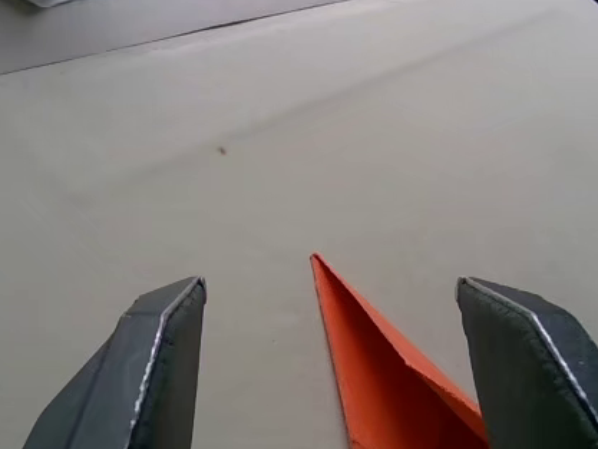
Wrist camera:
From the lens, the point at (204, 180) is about 7 inches away.
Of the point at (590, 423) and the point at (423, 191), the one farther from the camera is the point at (423, 191).
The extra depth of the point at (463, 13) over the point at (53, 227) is 9 inches.
